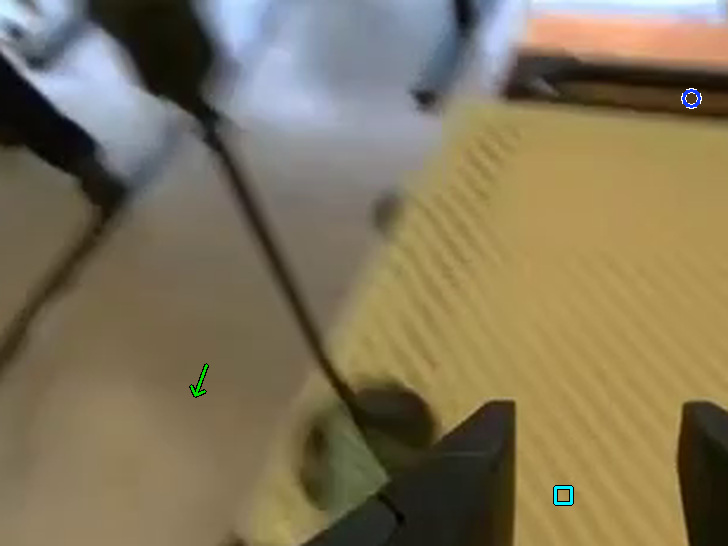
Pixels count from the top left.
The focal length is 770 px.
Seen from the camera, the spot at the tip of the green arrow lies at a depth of 1.679 metres.
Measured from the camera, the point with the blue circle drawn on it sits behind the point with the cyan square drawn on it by 0.337 metres.
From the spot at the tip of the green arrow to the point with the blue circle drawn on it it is 1.269 metres.
